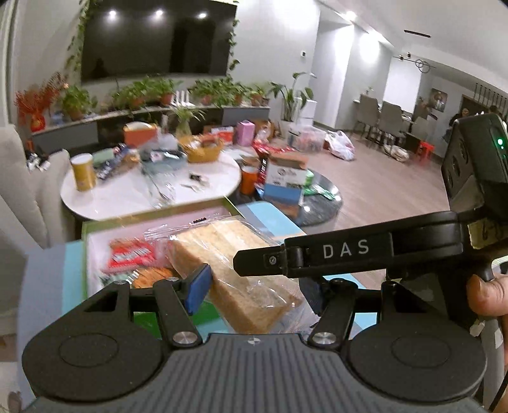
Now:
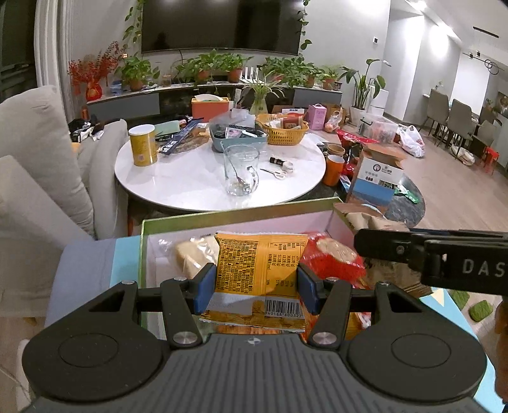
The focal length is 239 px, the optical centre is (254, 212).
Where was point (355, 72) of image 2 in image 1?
[282, 86]
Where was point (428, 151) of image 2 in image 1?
[358, 153]
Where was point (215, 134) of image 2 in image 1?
[143, 158]
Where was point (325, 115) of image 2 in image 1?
[254, 131]
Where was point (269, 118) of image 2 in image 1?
[191, 140]
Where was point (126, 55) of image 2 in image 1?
[67, 85]
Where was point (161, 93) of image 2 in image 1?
[99, 122]
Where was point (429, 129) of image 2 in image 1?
[361, 132]
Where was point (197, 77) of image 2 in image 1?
[132, 104]
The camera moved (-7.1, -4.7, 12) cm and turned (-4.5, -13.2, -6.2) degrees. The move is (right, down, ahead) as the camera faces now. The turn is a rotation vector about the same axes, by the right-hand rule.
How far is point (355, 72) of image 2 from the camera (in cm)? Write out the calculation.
Match in image 1: (282, 86)
Lens distortion: too large to triangulate
Depth ≈ 236.2 cm
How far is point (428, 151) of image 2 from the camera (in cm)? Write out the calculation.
Match in image 1: (358, 153)
Lens distortion: too large to triangulate
Depth ≈ 259.1 cm
